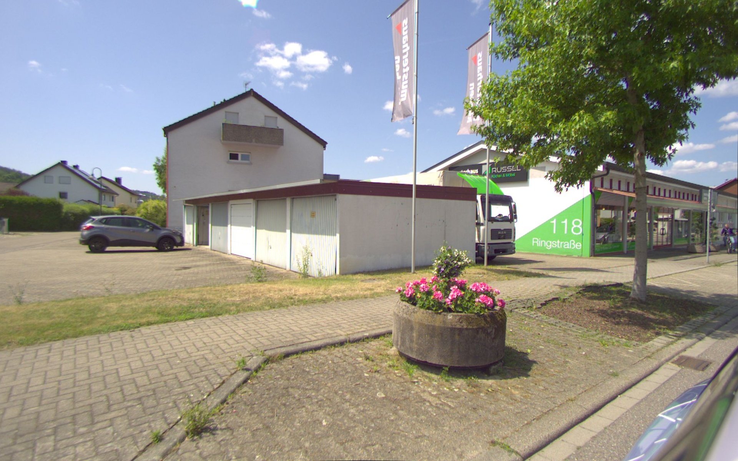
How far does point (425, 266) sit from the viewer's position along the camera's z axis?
35.3 ft

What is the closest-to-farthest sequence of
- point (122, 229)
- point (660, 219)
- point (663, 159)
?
1. point (663, 159)
2. point (122, 229)
3. point (660, 219)

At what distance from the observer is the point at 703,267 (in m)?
13.7

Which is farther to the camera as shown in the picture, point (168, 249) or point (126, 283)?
point (168, 249)

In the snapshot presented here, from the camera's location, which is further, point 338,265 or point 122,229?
point 122,229

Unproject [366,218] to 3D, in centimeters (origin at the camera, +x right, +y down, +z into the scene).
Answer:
(7, -19, 985)

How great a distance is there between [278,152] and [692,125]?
2551 centimetres

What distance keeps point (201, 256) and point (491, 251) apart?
36.8ft

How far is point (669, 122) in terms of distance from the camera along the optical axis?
680 centimetres

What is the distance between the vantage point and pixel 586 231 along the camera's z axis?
18383mm

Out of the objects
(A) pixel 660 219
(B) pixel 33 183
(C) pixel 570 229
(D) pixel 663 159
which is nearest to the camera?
(D) pixel 663 159

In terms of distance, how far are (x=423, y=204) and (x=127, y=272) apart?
8566mm

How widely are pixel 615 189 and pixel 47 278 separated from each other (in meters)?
21.1

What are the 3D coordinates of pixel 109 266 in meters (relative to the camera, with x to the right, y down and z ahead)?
(-7.89, 1.19, 11.84)

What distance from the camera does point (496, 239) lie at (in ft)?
45.8

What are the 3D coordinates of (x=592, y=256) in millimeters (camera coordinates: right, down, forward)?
(10575, 1367, 17621)

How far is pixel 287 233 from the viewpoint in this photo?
11633 mm

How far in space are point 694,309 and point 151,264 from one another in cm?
1416

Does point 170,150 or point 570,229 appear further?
point 170,150

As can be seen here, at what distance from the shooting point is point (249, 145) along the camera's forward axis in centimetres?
2802

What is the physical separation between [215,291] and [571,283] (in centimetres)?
756

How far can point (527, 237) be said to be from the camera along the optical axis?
20.8m

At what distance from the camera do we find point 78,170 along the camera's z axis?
7733 cm
